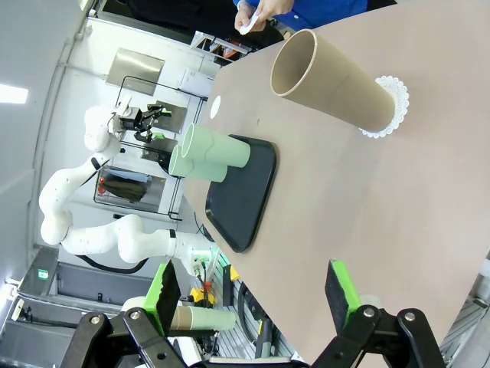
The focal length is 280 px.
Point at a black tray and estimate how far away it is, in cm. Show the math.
Location: (235, 201)
Endpoints: (224, 237), (255, 139)
Size in the image = sqrt((255 - 224)^2 + (237 - 139)^2) = 103 px
Actual size: about 26.3 cm
Distance = focal length * actual size / size in the image = 280 * 26.3 / 103 = 71.5 cm
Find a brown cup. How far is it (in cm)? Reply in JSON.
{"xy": [314, 76], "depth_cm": 26.2}
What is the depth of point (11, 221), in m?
2.649
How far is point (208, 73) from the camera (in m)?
4.275
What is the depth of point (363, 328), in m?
0.083
